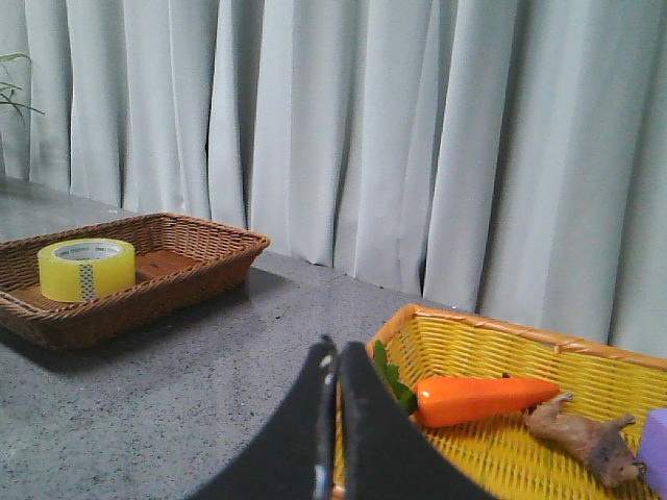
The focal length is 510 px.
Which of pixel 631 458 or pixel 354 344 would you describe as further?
pixel 631 458

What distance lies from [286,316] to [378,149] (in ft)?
0.86

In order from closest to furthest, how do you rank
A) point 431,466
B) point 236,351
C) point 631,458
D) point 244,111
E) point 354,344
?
point 431,466 < point 354,344 < point 631,458 < point 236,351 < point 244,111

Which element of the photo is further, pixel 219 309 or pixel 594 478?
pixel 219 309

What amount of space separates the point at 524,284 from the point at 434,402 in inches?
11.81

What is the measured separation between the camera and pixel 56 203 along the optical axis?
3.513 feet

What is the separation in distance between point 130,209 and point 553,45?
84.5 centimetres

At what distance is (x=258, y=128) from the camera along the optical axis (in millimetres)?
822

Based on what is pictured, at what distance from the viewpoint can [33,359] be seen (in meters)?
0.51

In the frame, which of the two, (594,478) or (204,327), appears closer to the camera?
(594,478)

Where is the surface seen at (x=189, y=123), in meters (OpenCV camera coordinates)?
(-0.259, -0.202, 0.892)

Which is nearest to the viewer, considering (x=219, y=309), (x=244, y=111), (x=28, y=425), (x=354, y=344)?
(x=354, y=344)

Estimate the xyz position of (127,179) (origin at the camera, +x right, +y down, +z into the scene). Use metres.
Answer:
(-0.436, -0.123, 1.065)

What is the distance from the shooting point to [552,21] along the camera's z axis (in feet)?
1.96

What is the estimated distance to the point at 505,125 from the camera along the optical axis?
66.1cm

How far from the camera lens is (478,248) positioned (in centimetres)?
68.2

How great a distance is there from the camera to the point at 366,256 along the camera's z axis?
764mm

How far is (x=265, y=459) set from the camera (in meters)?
0.07

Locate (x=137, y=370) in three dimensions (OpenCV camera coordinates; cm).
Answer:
(-19.8, 12.9, 50.6)

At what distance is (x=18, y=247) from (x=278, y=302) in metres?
0.33

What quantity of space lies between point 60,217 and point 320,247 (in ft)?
1.74

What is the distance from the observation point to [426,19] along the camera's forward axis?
650mm

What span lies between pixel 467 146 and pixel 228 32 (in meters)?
0.42
